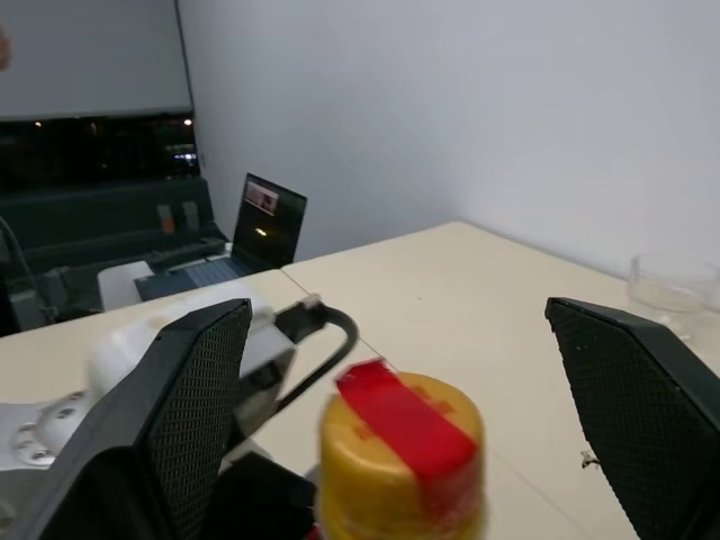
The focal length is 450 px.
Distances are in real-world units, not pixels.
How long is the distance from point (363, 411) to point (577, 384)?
0.044 meters

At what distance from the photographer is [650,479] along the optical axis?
69mm

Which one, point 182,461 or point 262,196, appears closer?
point 182,461

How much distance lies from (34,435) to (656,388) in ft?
0.665

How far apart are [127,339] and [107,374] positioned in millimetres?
11

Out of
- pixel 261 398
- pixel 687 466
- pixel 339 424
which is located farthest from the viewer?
pixel 261 398

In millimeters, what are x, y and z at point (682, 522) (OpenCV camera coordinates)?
(47, 36, 64)

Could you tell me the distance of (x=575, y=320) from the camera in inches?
3.57

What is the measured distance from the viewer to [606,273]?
2.126ft

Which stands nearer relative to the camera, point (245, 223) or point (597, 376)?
point (597, 376)

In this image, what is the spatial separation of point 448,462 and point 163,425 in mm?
52

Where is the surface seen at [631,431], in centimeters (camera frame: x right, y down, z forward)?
(4.5, 2.7, 7.3)

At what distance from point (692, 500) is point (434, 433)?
4.1 cm

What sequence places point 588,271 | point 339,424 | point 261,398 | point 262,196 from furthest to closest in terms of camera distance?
point 262,196, point 588,271, point 261,398, point 339,424

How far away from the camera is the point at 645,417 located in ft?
0.227

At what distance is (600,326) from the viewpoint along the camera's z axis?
8.2 cm

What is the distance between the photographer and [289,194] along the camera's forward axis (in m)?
0.968

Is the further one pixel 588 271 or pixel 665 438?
pixel 588 271

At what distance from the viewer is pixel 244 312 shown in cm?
9.7

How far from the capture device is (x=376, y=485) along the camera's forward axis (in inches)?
3.22

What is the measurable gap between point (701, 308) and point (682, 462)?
1.686 ft

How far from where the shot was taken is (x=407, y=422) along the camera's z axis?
9.2cm

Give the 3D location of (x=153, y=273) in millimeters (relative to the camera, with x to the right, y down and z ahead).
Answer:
(-476, 15, 1066)
